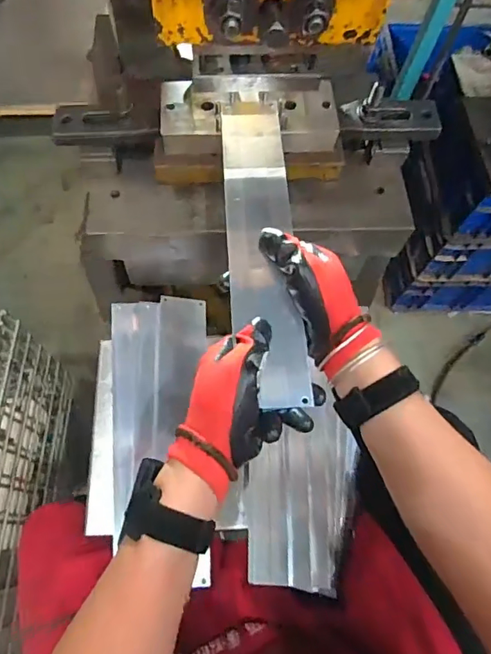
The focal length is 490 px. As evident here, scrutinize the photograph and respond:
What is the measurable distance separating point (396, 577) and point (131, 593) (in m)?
0.268

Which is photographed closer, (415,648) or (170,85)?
(415,648)

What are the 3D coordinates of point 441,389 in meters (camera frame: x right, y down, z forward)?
(0.470, 0.144, 1.231)

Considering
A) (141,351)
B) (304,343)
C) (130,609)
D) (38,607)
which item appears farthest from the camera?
(141,351)

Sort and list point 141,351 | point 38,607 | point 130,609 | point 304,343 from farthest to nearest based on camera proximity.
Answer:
point 141,351, point 38,607, point 304,343, point 130,609

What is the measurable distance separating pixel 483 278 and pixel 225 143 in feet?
2.716

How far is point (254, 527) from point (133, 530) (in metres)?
0.228

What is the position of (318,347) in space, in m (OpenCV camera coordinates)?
(0.060, 0.015, 0.414)

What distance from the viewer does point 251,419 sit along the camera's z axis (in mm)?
376

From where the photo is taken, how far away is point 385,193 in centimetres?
55.4

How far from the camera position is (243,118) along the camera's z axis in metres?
0.505

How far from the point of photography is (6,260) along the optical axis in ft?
3.888

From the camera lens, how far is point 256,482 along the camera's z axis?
556 mm

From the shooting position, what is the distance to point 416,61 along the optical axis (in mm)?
899

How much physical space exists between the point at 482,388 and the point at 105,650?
43.71 inches

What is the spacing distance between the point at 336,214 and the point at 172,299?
0.236 m

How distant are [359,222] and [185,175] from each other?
0.670 ft

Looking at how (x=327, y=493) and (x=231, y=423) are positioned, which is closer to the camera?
(x=231, y=423)

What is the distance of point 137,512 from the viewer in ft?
1.150

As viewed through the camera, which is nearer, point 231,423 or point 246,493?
point 231,423

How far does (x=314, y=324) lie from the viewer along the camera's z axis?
412 millimetres

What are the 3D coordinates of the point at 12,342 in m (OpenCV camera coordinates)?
(-0.350, 0.020, 0.720)

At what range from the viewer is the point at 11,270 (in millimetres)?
1190
